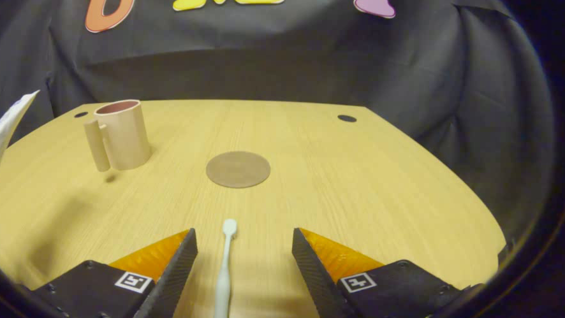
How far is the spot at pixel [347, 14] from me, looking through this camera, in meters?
0.453 m
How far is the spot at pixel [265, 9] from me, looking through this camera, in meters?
0.451 m
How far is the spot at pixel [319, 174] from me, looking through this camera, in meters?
0.300 m
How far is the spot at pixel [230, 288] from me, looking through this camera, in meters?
0.132 m
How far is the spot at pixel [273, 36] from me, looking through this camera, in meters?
0.503 m
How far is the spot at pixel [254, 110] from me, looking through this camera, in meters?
0.538 m
